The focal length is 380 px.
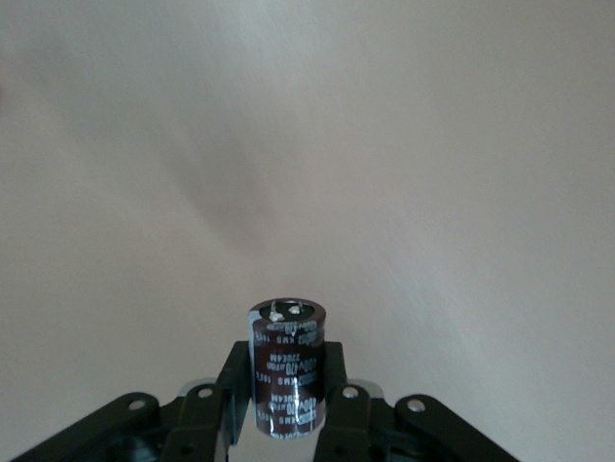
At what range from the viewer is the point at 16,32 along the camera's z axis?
0.761 ft

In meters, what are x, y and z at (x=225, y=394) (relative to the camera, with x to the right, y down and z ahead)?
(-0.026, 0.052, 0.120)

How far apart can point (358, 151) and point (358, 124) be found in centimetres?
1.7

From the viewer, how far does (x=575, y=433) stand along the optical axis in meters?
0.296

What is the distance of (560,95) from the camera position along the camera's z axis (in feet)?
0.784

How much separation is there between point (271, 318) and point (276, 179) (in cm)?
12.8

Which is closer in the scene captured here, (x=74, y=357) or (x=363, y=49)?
(x=363, y=49)

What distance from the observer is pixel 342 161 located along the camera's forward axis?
249 millimetres

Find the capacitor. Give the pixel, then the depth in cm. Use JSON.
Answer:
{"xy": [287, 369], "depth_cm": 13.7}

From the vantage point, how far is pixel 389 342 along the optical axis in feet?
0.913

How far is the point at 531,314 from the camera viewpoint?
27.3 centimetres

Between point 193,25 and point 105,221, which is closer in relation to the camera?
point 193,25

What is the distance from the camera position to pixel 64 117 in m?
0.243

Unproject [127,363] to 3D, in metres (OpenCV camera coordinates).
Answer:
(-0.135, 0.099, 0.282)

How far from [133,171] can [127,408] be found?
0.181m

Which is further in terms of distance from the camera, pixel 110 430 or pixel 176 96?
pixel 176 96

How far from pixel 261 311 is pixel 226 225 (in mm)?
120

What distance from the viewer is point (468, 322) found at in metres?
0.274
